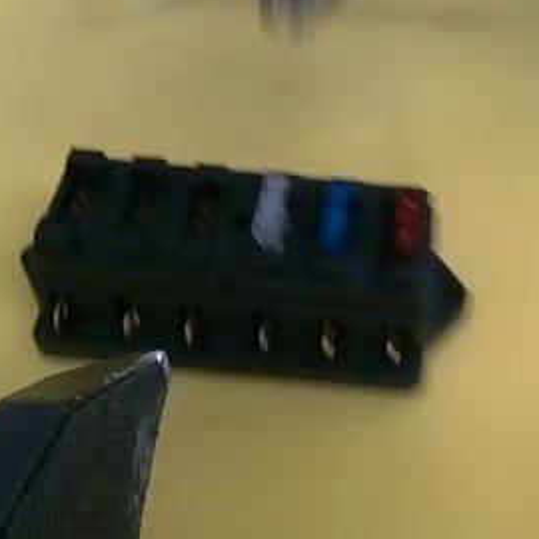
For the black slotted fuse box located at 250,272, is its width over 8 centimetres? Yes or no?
No.
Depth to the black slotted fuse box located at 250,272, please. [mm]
172 millimetres.
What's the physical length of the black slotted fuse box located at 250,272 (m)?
0.104 metres.
